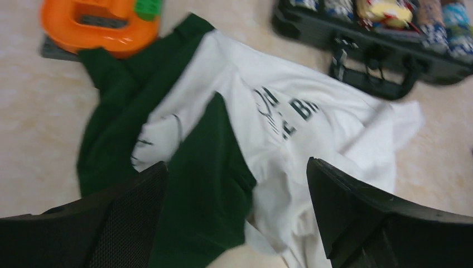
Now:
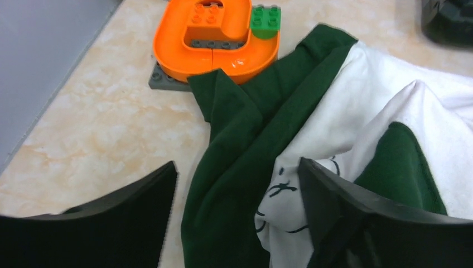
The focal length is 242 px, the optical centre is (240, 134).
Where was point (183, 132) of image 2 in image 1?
[76, 95]
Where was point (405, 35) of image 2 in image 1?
[259, 26]
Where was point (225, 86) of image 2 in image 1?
[105, 62]
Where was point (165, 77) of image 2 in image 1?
[55, 48]
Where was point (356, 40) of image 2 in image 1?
[212, 30]
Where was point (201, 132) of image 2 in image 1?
[91, 95]
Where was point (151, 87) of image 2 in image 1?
[43, 56]
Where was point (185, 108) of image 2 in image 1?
[77, 75]
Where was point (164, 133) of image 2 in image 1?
[58, 96]
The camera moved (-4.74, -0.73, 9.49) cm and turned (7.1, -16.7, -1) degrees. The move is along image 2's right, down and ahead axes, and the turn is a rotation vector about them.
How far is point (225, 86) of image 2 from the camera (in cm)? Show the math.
Same point in image 1: (105, 62)
Lens distortion: small
With the camera's turn undone = (105, 62) rotated by (-7.1, 16.7, 1) degrees = (190, 98)
Shift in x = 190 - 225 = -35 px
Pixels from centre = 190 - 240 = -50 px
Depth = (focal length * move right - pixels from centre * move ahead) / shift = (242 * (-4.74) - (-50) * 9.49) / (-35) = (-1147.08 - (-474.5)) / (-35) = -672.58 / (-35) = 19.2 cm
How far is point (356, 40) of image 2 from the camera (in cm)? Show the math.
Same point in image 1: (212, 30)
Lens distortion: small
With the camera's turn undone = (212, 30) rotated by (-7.1, 16.7, 1) degrees = (284, 63)
Shift in x = 284 - 356 = -72 px
Pixels from centre = 284 - 240 = 44 px
Depth = (focal length * move right - pixels from centre * move ahead) / shift = (242 * (-4.74) - 44 * 9.49) / (-72) = (-1147.08 - 417.56) / (-72) = -1564.64 / (-72) = 21.7 cm
